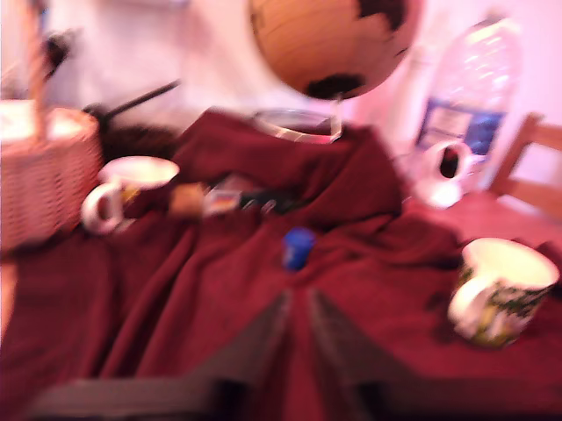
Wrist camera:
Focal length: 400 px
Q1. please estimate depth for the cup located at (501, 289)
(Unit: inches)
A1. 14.7

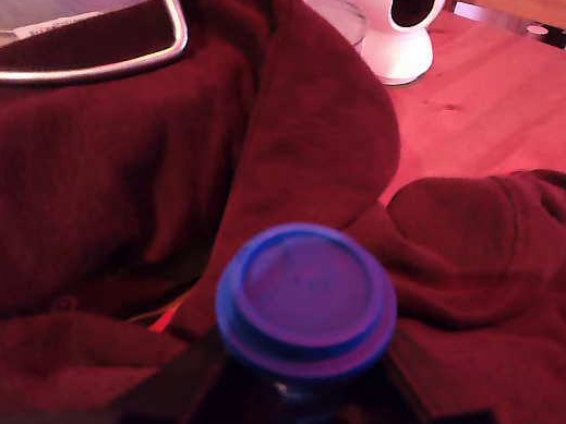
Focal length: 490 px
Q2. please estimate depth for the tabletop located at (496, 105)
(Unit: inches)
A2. 17.8

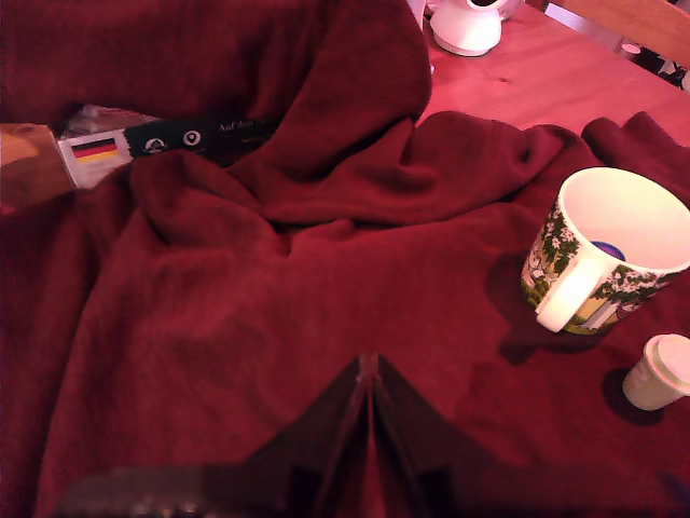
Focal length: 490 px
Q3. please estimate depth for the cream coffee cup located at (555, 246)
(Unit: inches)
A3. 11.6

